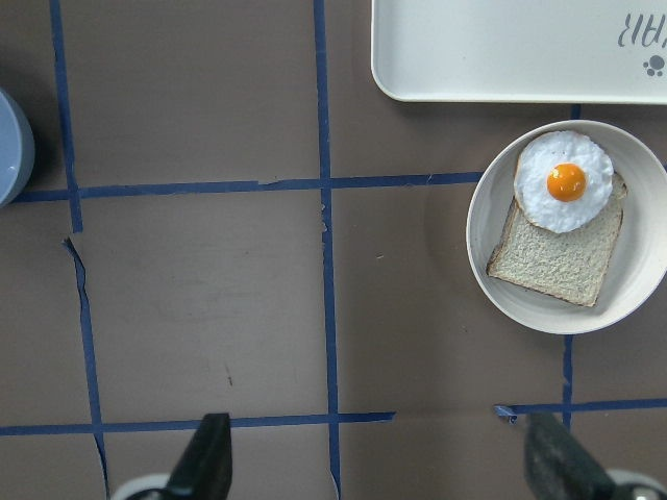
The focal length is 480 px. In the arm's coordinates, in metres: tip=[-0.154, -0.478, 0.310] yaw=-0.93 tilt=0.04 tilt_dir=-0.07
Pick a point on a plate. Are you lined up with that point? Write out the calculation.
Plate: pixel (638, 265)
Where the gripper would land: (343, 283)
Error right in the image ≈ 0.287 m
Error up in the image ≈ 0.013 m
Image right, in the arm's axes = (cos(yaw), sin(yaw)) = (cos(-0.93), sin(-0.93)) = (0.598, -0.802)
Image up, in the arm's axes = (-sin(yaw), cos(yaw)) = (0.802, 0.598)
Move = error right * image right + error up * image up = 0.287 * (0.598, -0.802) + 0.013 * (0.802, 0.598) = (0.182, -0.222) m
Goal = tip + move = (-0.154, -0.478) + (0.182, -0.222) = (0.028, -0.700) m
Distance to move = sqrt(0.182^2 + (-0.222)^2) = 0.287 m
Lined up (within 0.02 m)? 0.287 >= 0.02, so no
